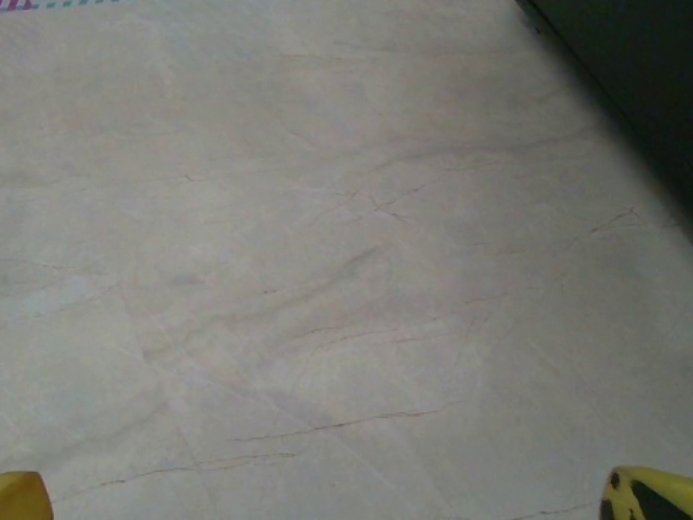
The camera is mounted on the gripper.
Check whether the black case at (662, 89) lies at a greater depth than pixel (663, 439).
yes
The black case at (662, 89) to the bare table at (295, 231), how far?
14.5 cm
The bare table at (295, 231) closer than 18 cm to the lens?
no
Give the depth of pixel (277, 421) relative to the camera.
17.0 cm
